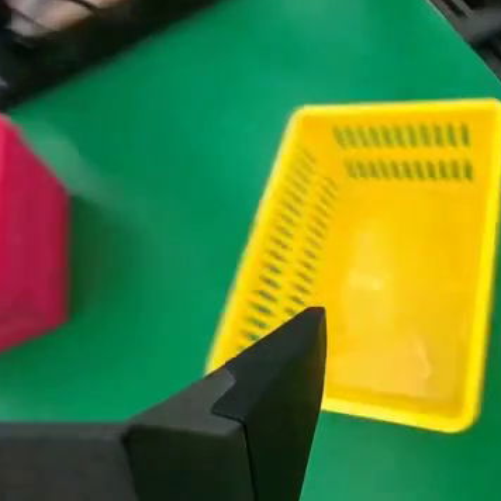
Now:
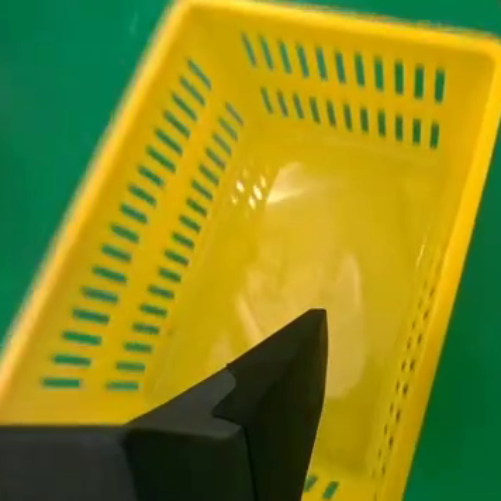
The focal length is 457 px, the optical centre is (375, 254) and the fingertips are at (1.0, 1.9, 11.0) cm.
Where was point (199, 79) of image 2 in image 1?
[309, 162]
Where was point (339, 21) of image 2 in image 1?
[395, 108]
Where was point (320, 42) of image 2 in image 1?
[384, 123]
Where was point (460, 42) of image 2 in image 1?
[473, 105]
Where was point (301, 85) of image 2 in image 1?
[374, 153]
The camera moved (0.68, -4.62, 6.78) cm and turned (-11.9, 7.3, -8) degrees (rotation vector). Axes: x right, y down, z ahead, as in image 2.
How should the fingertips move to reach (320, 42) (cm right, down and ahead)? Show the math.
Match in image 1: (384, 123)
Lens distortion: small
Without the rotation = (384, 123) rotated by (11.9, -7.3, 8) degrees = (351, 10)
Disparity in y = 10 - 42 = -32 px
Pixels from centre = 10 - 254 = -244 px
Depth = (focal length * move down - pixels from centre * move ahead) / disparity = (457 * (-4.62) - (-244) * 6.78) / (-32) = (-2111.34 - (-1654.32)) / (-32) = -457.02 / (-32) = 14.3 cm
Right of the camera = (x - centre x) * depth / focal length = (320 - 375) * 14.3 / 457 = -1.7 cm
Down from the camera = (y - centre y) * depth / focal length = (42 - 254) * 14.3 / 457 = -6.6 cm
Offset = (right, down, depth) - fingertips = (-1.7, -6.6, 14.3) - (1.0, 1.9, 11.0) = (-2.7, -8.5, 3.3) cm
Would closing now pinch that exact spot? no
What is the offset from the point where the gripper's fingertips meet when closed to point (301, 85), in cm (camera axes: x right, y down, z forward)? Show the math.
Match in image 1: (374, 153)
Lens distortion: small
Without the rotation = (374, 153) rotated by (11.9, -7.3, 8) degrees = (335, 43)
Disparity in y = 43 - 85 = -42 px
Pixels from centre = 43 - 254 = -211 px
Depth = (focal length * move down - pixels from centre * move ahead) / disparity = (457 * (-4.62) - (-211) * 6.78) / (-42) = (-2111.34 - (-1430.58)) / (-42) = -680.76 / (-42) = 16.2 cm
Right of the camera = (x - centre x) * depth / focal length = (301 - 375) * 16.2 / 457 = -2.6 cm
Down from the camera = (y - centre y) * depth / focal length = (85 - 254) * 16.2 / 457 = -6.0 cm
Offset = (right, down, depth) - fingertips = (-2.6, -6.0, 16.2) - (1.0, 1.9, 11.0) = (-3.6, -7.9, 5.2) cm
Would closing now pinch that exact spot? no
